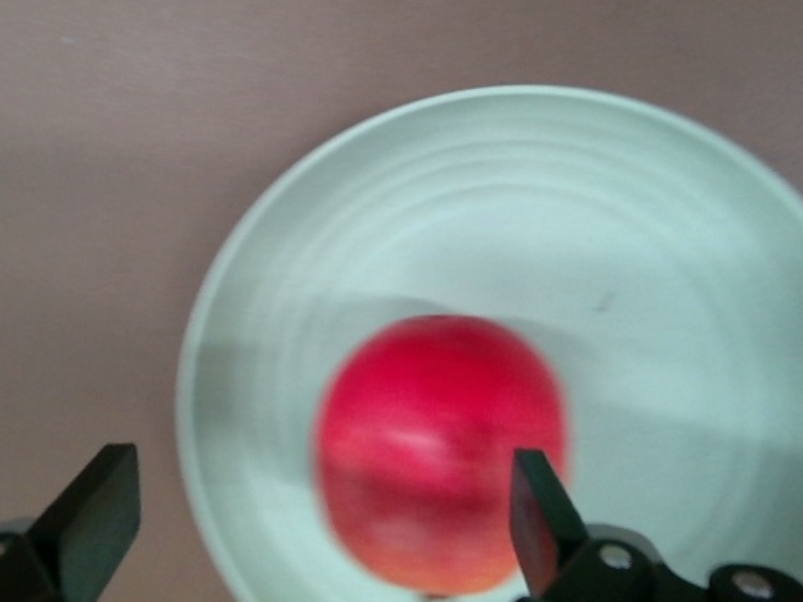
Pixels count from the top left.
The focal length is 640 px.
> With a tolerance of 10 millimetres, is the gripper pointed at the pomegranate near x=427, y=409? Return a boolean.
False
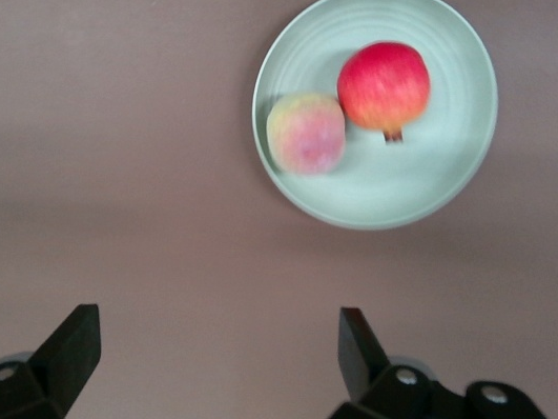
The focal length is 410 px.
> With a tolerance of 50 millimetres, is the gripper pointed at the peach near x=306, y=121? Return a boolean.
False
